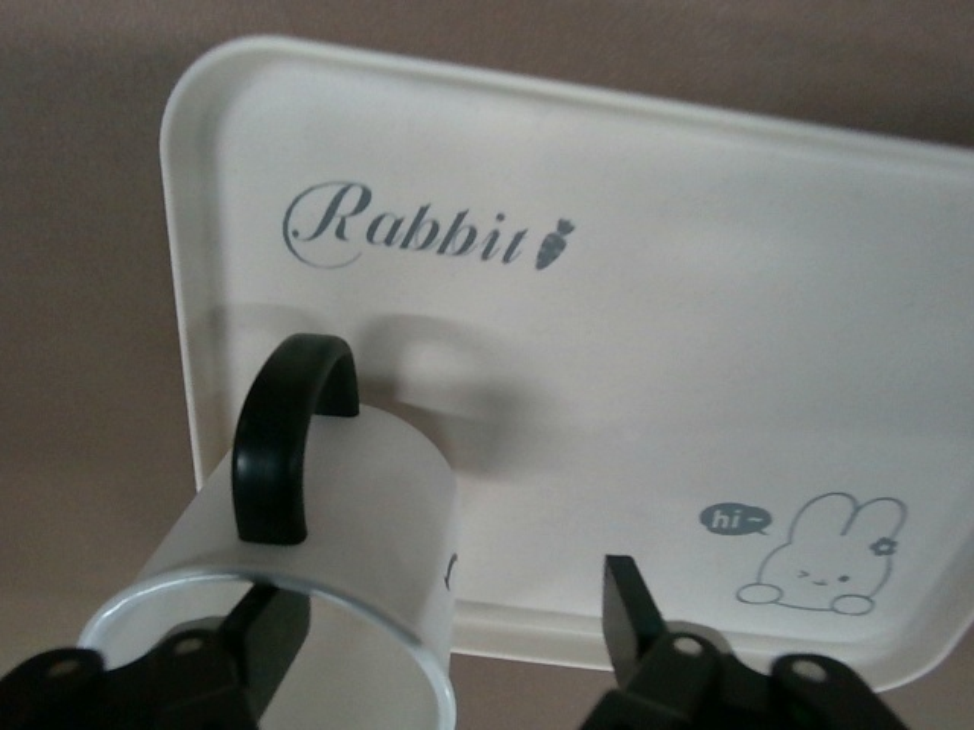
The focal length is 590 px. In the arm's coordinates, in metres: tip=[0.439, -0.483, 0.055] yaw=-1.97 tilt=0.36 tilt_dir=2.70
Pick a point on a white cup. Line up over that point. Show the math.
White cup: pixel (358, 501)
Where the gripper would land: (454, 594)
Gap right in the image ≈ -0.022 m
Gap up in the image ≈ 0.034 m
Image right, in the arm's axes = (cos(yaw), sin(yaw)) = (cos(-1.97), sin(-1.97)) = (-0.389, -0.921)
Image up, in the arm's axes = (-sin(yaw), cos(yaw)) = (0.921, -0.389)
Move = gap right × image right + gap up × image up = -0.022 × (-0.389, -0.921) + 0.034 × (0.921, -0.389) = (0.040, 0.007) m
Goal = tip + move = (0.439, -0.483) + (0.040, 0.007) = (0.479, -0.476) m
Distance to move = √(0.040² + 0.007²) = 0.041 m
Already lined up (within 0.02 m)? 0.041 ≥ 0.02, so no
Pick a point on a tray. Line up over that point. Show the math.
Tray: pixel (687, 352)
Where the gripper would land: (454, 594)
Gap right in the image ≈ 0.075 m
Gap up in the image ≈ 0.048 m
Image right, in the arm's axes = (cos(yaw), sin(yaw)) = (cos(-1.97), sin(-1.97)) = (-0.389, -0.921)
Image up, in the arm's axes = (-sin(yaw), cos(yaw)) = (0.921, -0.389)
Move = gap right × image right + gap up × image up = 0.075 × (-0.389, -0.921) + 0.048 × (0.921, -0.389) = (0.015, -0.088) m
Goal = tip + move = (0.439, -0.483) + (0.015, -0.088) = (0.454, -0.571) m
Distance to move = √(0.015² + (-0.088)²) = 0.089 m
Already lined up (within 0.02 m)? 0.089 ≥ 0.02, so no
